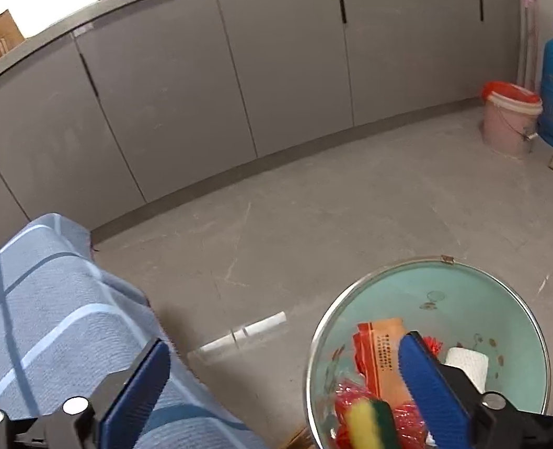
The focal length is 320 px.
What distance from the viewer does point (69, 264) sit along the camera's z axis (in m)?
0.244

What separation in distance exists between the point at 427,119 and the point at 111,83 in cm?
131.5

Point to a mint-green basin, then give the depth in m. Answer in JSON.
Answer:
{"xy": [431, 270], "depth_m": 0.275}

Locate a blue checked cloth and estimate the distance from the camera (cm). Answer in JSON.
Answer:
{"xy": [24, 327], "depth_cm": 18.7}

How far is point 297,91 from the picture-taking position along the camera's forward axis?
1050 millimetres

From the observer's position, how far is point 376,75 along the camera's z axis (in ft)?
3.640

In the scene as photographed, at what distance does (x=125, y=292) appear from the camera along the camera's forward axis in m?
0.274

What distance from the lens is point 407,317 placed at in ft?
1.096

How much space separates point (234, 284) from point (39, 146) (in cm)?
75.8

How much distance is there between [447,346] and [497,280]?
14.5 centimetres

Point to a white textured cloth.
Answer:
(468, 364)

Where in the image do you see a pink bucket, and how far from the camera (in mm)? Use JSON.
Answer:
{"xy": [510, 124], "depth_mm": 966}

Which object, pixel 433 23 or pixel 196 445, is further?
pixel 433 23

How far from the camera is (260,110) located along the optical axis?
1044mm

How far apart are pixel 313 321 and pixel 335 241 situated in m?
0.259

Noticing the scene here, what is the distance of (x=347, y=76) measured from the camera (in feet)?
3.529

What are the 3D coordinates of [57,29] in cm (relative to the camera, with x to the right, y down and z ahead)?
(-60.6, -56.3, 62.2)

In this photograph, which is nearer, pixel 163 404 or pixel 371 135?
pixel 163 404

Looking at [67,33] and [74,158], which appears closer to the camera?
[67,33]

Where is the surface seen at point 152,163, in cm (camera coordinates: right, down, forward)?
(-40.8, -20.7, 100.1)

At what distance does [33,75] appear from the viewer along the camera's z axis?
2.187 ft
